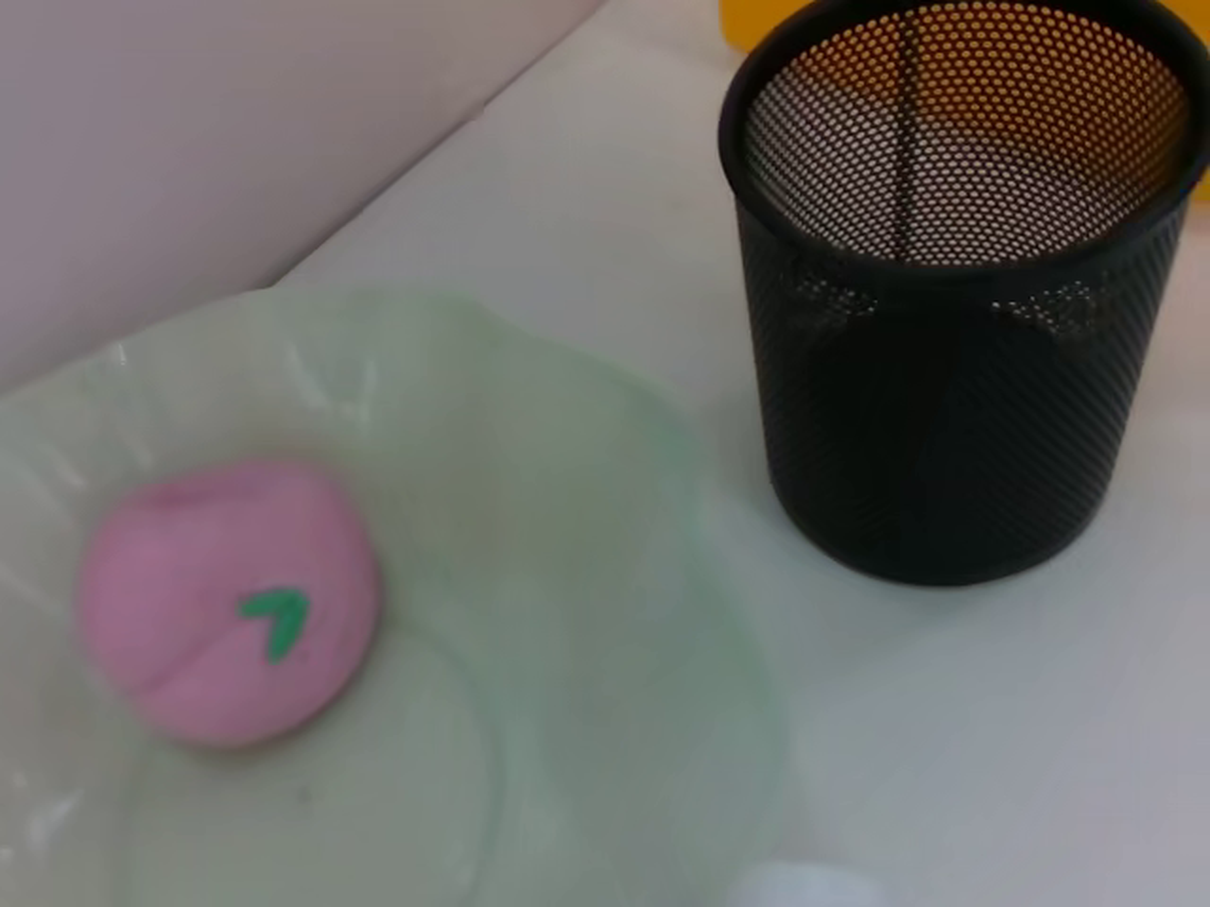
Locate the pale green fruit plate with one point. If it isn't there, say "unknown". (570, 565)
